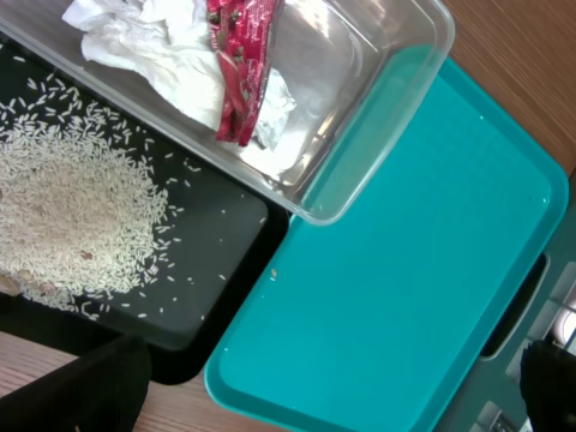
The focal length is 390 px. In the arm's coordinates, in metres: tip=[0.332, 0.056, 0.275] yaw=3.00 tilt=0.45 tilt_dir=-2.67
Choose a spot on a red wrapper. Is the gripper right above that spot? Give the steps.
Red wrapper: at (241, 18)
Spot straight below the gripper: (222, 194)
Offset right in the picture ~ 0.016 m
Offset up in the picture ~ 0.137 m
Picture right, in the arm's axes = (cos(yaw), sin(yaw)) = (cos(3.00), sin(3.00)) = (-0.990, 0.141)
Picture up, in the arm's axes = (-sin(yaw), cos(yaw)) = (-0.141, -0.990)
Move = offset right * picture right + offset up * picture up = 0.016 * (-0.990, 0.141) + 0.137 * (-0.141, -0.990) = (-0.035, -0.133) m
Goal = tip + move = (0.332, 0.056) + (-0.035, -0.133) = (0.297, -0.077) m
Length of the move = sqrt((-0.035)**2 + (-0.133)**2) = 0.138 m
Lined up (within 0.02 m)? 0.138 >= 0.02, so no
